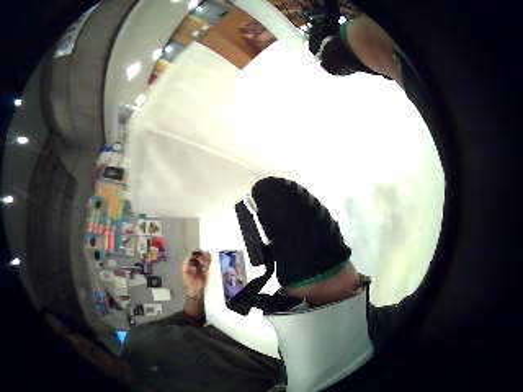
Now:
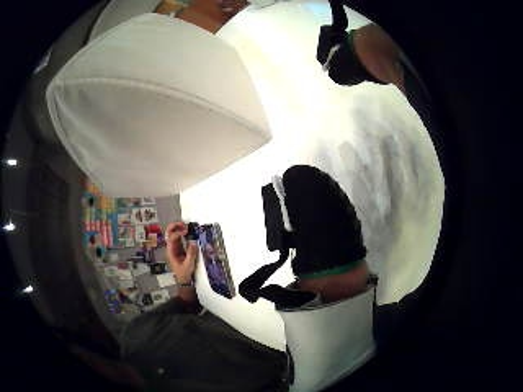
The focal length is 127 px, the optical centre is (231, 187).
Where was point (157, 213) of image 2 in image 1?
[163, 228]
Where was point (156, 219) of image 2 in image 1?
[159, 233]
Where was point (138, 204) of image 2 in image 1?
[144, 216]
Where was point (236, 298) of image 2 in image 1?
[249, 315]
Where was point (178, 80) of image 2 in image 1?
[245, 151]
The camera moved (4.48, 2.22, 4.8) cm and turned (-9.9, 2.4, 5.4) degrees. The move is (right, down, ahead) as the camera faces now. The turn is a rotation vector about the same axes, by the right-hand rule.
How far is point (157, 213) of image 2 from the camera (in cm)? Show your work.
Match in image 1: (163, 228)
Lens distortion: too large to triangulate
Estimated depth ≈ 204.3 cm
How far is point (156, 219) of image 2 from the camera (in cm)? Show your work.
Match in image 1: (159, 233)
Lens distortion: too large to triangulate
Estimated depth ≈ 197.4 cm
